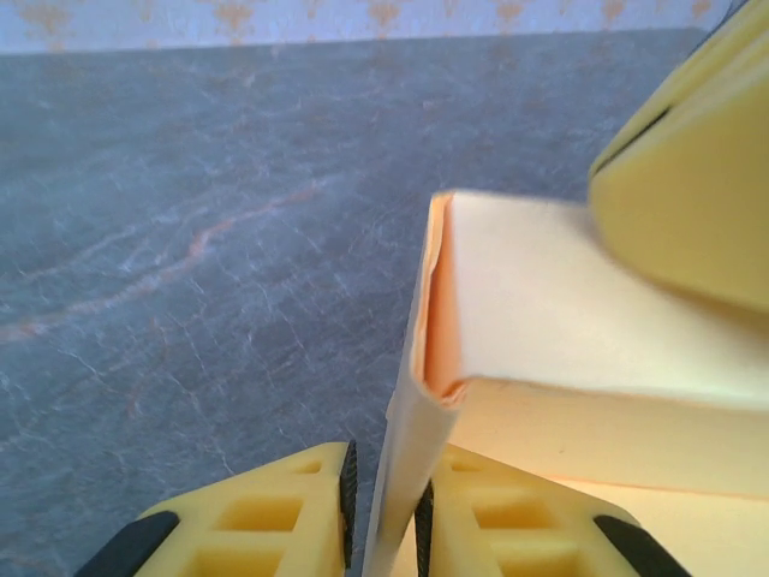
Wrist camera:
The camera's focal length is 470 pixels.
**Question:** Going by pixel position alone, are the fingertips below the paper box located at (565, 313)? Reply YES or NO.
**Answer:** YES.

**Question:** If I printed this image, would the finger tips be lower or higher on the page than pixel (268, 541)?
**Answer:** Higher.

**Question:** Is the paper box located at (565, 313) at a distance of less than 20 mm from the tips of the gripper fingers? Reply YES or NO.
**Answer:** NO.

